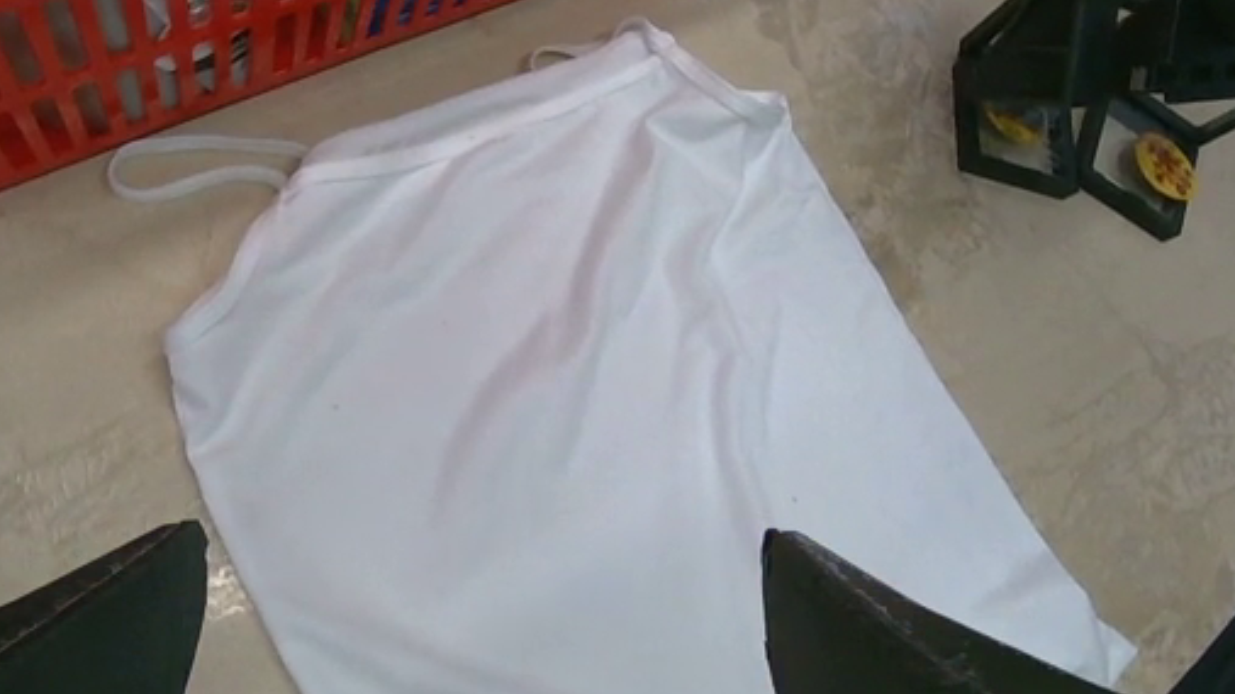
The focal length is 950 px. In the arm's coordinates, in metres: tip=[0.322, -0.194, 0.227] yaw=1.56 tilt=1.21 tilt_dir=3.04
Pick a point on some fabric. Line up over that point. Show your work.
Fabric: at (556, 332)
Where the gripper would land: (363, 657)
Gap right in the image ≈ 0.073 m
Gap up in the image ≈ 0.133 m
Image right, in the arm's axes = (cos(yaw), sin(yaw)) = (cos(1.56), sin(1.56)) = (0.011, 1.000)
Image up, in the arm's axes = (-sin(yaw), cos(yaw)) = (-1.000, 0.011)
Move = gap right × image right + gap up × image up = 0.073 × (0.011, 1.000) + 0.133 × (-1.000, 0.011) = (-0.132, 0.074) m
Goal = tip + move = (0.322, -0.194) + (-0.132, 0.074) = (0.190, -0.120) m
Length of the move = √((-0.132)² + 0.074²) = 0.151 m
Already lined up (within 0.02 m)? 0.151 ≥ 0.02, so no
